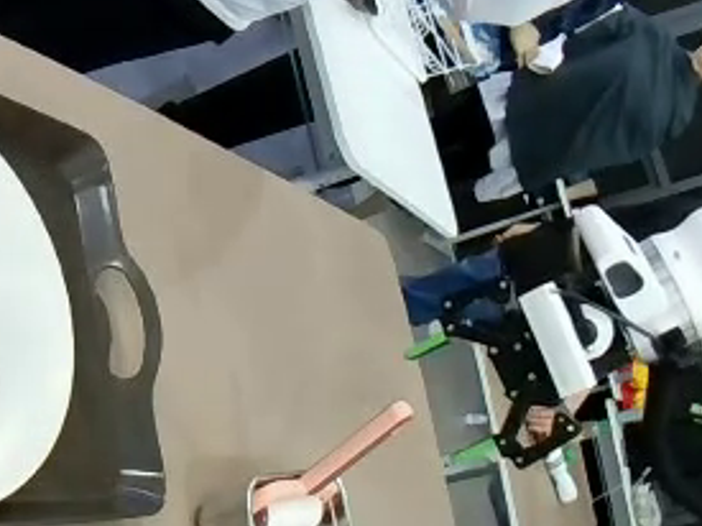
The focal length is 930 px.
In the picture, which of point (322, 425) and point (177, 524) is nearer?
point (177, 524)

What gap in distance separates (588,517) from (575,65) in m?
1.495

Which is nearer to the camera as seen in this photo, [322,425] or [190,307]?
[190,307]

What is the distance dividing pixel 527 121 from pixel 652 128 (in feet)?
1.405

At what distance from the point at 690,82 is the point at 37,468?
297.3cm

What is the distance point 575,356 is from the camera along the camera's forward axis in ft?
2.036

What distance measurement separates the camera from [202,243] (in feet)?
2.759

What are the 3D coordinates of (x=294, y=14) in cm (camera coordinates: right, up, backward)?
(-8.3, 40.0, -145.3)

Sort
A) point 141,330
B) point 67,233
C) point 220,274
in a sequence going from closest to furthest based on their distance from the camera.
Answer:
point 67,233, point 141,330, point 220,274

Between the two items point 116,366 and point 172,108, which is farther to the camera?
point 172,108

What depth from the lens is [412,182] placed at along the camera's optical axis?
1672 mm

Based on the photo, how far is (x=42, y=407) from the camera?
533mm

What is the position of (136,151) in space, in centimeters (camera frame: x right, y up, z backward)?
(-18.1, 9.7, -77.8)

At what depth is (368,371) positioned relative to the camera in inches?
44.37

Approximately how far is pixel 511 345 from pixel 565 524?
210.8cm

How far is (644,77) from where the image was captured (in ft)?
9.628

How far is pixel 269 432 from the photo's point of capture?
0.844m

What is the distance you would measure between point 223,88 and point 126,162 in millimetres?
1894

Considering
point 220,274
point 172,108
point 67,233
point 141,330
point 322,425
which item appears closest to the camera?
point 67,233

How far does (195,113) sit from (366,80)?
3.713ft

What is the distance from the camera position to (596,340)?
0.641m

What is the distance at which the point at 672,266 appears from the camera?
67.0 cm

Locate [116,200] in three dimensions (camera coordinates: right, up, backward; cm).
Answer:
(-17.4, 4.9, -67.7)
